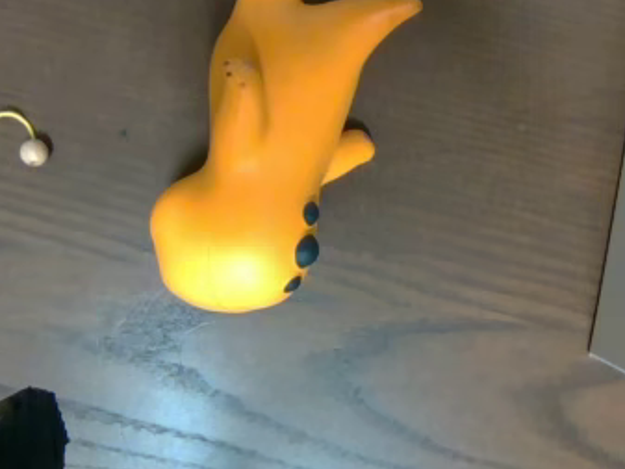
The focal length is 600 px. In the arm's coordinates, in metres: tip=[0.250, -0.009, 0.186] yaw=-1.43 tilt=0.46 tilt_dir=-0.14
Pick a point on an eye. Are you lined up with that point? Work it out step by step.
Eye: pixel (306, 247)
Where the gripper would land: (285, 291)
Gap right in the picture ~ 0.008 m
Gap up in the picture ~ 0.018 m
Picture right, in the arm's axes = (cos(yaw), sin(yaw)) = (cos(-1.43), sin(-1.43)) = (0.140, -0.990)
Picture up, in the arm's axes = (-sin(yaw), cos(yaw)) = (0.990, 0.140)
Move = gap right * picture right + gap up * picture up = 0.008 * (0.140, -0.990) + 0.018 * (0.990, 0.140) = (0.019, -0.005) m
Goal = tip + move = (0.250, -0.009) + (0.019, -0.005) = (0.269, -0.014) m
Length of the move = sqrt(0.019**2 + (-0.005)**2) = 0.01965 m
Lined up (within 0.02 m)? 0.01965 < 0.02, so yes
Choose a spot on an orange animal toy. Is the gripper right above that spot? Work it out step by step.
Orange animal toy: pixel (236, 212)
Where the gripper would land: (285, 291)
Gap right in the picture ~ -0.019 m
Gap up in the picture ~ 0.031 m
Picture right, in the arm's axes = (cos(yaw), sin(yaw)) = (cos(-1.43), sin(-1.43)) = (0.140, -0.990)
Picture up, in the arm's axes = (-sin(yaw), cos(yaw)) = (0.990, 0.140)
Move = gap right * picture right + gap up * picture up = -0.019 * (0.140, -0.990) + 0.031 * (0.990, 0.140) = (0.028, 0.023) m
Goal = tip + move = (0.250, -0.009) + (0.028, 0.023) = (0.278, 0.014) m
Length of the move = sqrt(0.028**2 + 0.023**2) = 0.036 m
Lined up (within 0.02 m)? 0.036 >= 0.02, so no
